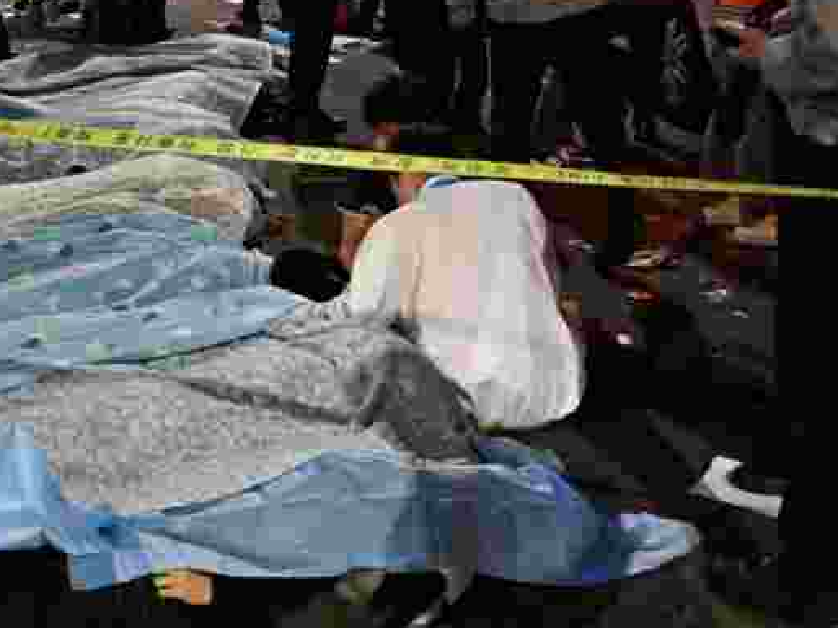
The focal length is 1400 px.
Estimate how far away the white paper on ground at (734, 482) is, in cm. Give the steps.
Endpoints: (701, 472), (782, 505)
True span ≈ 25.4 cm
Apparent span = √((782 − 701)² + (505 − 472)²) = 87 px
Depth = focal length × true span ÷ apparent span = 1400 × 25.4 ÷ 87 = 408.7 cm
